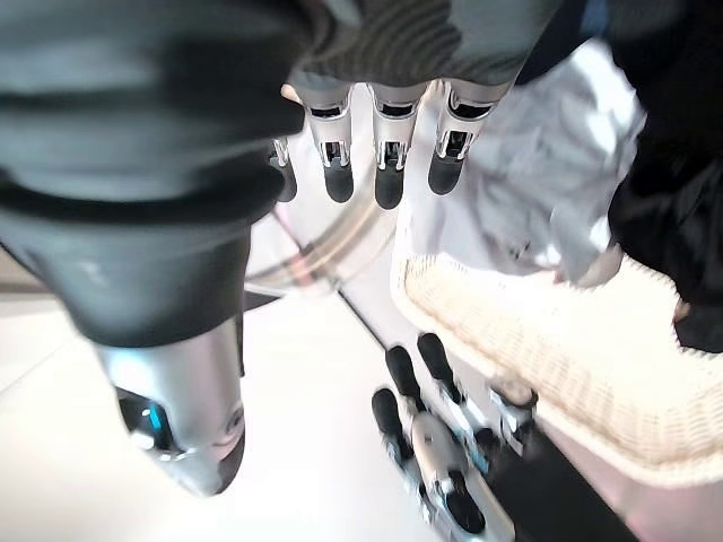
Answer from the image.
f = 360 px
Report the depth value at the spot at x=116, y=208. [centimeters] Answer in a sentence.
Along the camera's viewing axis, the spot at x=116, y=208 is 5 centimetres out.
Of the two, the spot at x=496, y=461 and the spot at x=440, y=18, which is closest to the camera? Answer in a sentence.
In the depth comparison of the spot at x=496, y=461 and the spot at x=440, y=18, the closer one is the spot at x=440, y=18.
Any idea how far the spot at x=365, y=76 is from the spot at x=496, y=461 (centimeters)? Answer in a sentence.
The distance of the spot at x=365, y=76 from the spot at x=496, y=461 is about 22 centimetres.
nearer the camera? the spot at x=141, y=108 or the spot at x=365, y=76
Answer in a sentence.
Weighing the spot at x=141, y=108 against the spot at x=365, y=76 for camera distance, the nearer is the spot at x=141, y=108.
